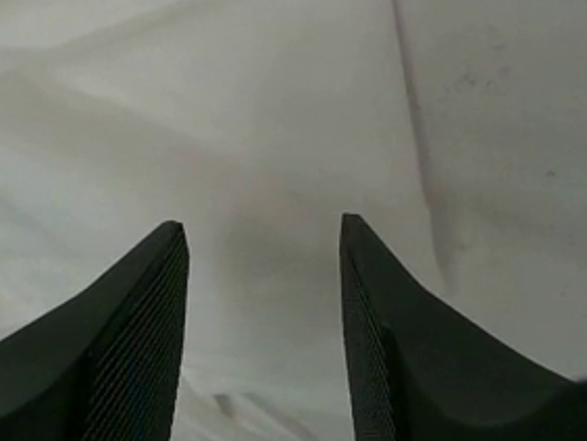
1. Depth-wise, point (323, 267) or point (575, 286): which comes first?
point (575, 286)
2. Guess how far point (321, 90) is from the lens. Answer in inches.
7.3 in
3. Measure point (125, 194) to point (207, 92), straight line. Answer in inches.
1.4 in
4. Quick one: depth of point (125, 194)? Answer in inches.
8.2 in
5. Estimate depth: point (573, 248). Answer in inches.
6.8 in
6. Tell me how far into the scene point (207, 92) sits, measured from the camera. Answer in inches.
7.7 in
7. the camera and point (436, 48) less than 16 in apart? Write 1 for yes and 0 for no.
1
